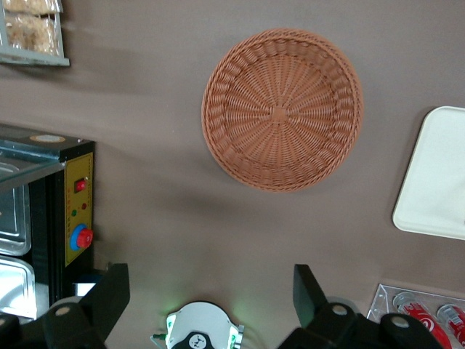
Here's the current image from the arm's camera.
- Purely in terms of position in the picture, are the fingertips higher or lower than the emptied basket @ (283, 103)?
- Lower.
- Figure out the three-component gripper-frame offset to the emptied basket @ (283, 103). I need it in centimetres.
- 11.0 centimetres right, 13.1 centimetres up and 41.1 centimetres forward.
